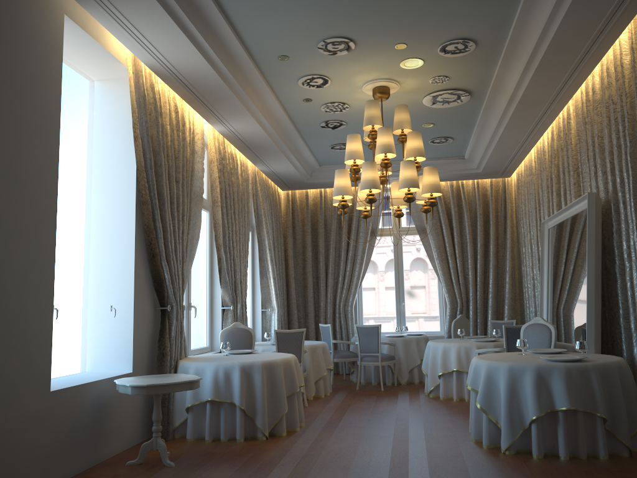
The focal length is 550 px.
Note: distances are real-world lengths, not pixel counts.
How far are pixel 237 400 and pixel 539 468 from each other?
3.01 m

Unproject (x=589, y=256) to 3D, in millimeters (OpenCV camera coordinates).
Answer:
(3019, 198, 6148)

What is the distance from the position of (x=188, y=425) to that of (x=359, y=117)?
5.11 m

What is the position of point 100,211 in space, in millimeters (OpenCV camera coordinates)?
(-2431, -309, 6151)

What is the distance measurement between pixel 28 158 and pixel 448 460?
4410 millimetres

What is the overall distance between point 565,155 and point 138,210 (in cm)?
590

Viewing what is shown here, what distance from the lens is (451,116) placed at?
862 cm

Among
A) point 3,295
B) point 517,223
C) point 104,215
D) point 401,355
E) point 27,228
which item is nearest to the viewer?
point 3,295

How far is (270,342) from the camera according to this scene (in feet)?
29.3

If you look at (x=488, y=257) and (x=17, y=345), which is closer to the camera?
(x=17, y=345)

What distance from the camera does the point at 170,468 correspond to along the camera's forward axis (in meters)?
4.94

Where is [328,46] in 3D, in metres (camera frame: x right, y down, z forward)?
(0.11, -2.16, 6.19)

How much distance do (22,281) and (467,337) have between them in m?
7.02

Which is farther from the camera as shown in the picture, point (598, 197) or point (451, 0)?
point (598, 197)

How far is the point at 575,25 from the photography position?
536cm

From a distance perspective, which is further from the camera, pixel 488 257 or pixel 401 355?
pixel 488 257

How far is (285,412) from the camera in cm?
614

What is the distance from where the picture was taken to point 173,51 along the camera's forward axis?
5.69 metres

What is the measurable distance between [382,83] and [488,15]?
180cm

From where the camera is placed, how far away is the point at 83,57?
228 inches

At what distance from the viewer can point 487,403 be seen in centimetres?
542

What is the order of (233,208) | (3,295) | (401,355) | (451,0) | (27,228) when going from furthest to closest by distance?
(401,355), (233,208), (451,0), (27,228), (3,295)

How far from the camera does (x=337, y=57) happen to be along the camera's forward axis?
6.50 m
